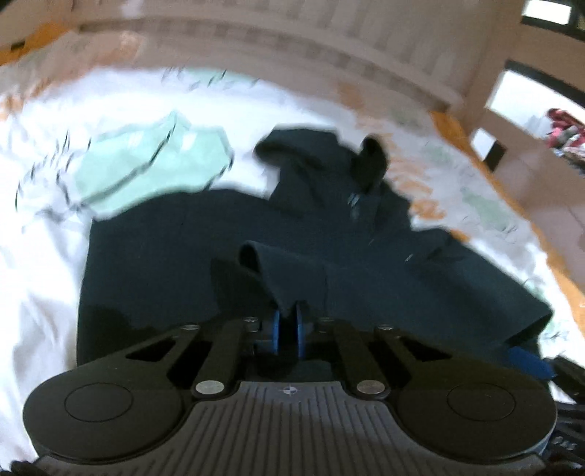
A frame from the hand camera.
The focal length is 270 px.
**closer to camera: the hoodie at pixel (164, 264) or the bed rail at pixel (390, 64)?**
hoodie

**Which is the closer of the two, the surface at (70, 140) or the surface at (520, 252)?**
surface at (70, 140)

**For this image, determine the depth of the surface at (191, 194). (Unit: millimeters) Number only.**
240

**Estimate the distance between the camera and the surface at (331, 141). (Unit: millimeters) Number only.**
383

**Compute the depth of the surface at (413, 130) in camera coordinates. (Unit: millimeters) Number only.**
749

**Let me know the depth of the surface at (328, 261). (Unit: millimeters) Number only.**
232

